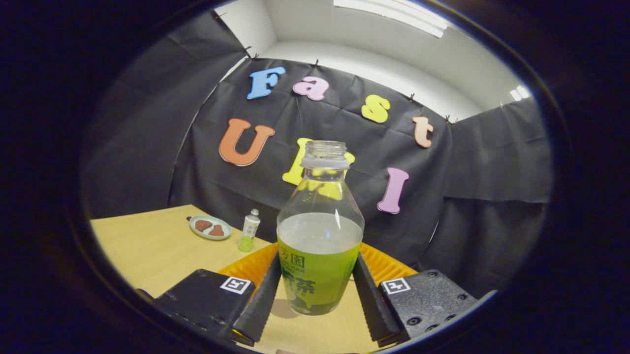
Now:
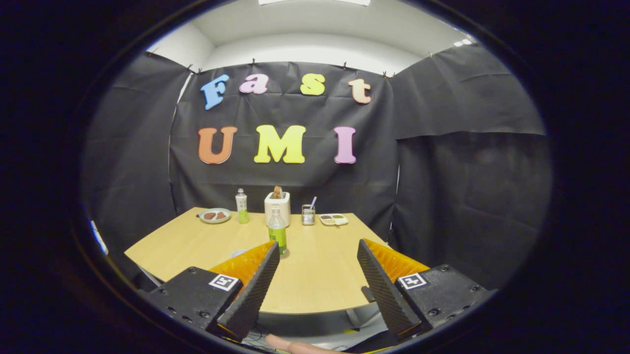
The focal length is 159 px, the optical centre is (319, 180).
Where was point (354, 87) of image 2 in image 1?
[418, 125]
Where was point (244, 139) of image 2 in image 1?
[279, 147]
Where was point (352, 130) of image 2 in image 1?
[406, 175]
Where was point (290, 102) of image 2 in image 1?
[346, 121]
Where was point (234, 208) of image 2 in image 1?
[238, 228]
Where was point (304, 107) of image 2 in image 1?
[360, 133]
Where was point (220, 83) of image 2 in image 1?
[273, 75]
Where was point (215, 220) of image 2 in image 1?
[207, 235]
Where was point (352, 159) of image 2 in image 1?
[396, 209]
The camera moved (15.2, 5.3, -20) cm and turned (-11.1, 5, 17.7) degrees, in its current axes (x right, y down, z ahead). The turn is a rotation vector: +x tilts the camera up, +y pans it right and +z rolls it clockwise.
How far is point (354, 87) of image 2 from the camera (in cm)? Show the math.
In image 1: (418, 125)
Lens distortion: too large to triangulate
Depth by eye ≈ 104.2 cm
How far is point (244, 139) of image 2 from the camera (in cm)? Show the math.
In image 1: (279, 147)
Lens distortion: too large to triangulate
Depth by eye ≈ 98.4 cm
